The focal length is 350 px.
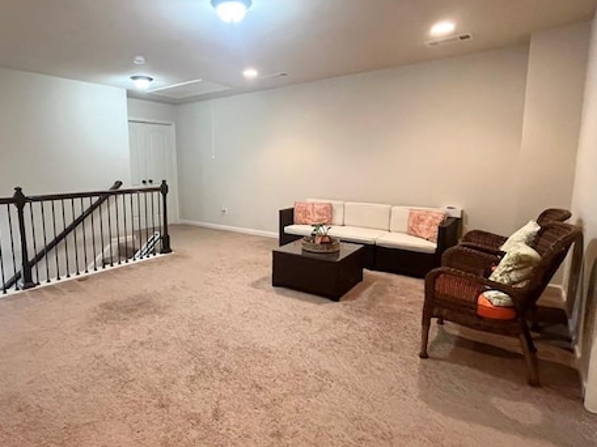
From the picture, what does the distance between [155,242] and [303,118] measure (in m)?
3.17

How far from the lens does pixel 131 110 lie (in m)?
6.38

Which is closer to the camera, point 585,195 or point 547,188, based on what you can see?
point 585,195

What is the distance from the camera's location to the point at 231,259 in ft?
15.9

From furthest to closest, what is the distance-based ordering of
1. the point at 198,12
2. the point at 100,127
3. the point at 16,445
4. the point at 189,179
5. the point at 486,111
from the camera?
the point at 189,179 > the point at 100,127 > the point at 486,111 > the point at 198,12 > the point at 16,445

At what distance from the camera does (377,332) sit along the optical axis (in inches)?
115

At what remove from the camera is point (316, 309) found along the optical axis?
330 cm

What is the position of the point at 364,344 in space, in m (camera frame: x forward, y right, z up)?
(2.72, 0.46, -0.89)

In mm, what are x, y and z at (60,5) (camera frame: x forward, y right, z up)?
(2592, -1935, 1775)

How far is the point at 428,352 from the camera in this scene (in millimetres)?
2682

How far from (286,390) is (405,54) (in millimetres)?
3971

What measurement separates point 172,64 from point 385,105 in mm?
2947

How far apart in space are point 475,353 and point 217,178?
17.8ft

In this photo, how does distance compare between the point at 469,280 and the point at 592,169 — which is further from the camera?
the point at 592,169

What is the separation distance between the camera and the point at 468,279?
2.47 meters

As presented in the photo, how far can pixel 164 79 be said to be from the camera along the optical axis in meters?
5.05

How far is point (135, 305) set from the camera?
3.19 meters

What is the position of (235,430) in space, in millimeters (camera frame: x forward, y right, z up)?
(1793, -335, -1048)

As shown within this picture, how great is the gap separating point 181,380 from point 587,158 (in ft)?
11.6

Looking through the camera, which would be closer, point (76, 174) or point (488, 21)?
point (488, 21)

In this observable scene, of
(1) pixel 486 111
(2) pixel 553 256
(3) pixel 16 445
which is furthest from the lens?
(1) pixel 486 111

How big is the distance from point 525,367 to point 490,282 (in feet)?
2.24

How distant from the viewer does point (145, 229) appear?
641 cm
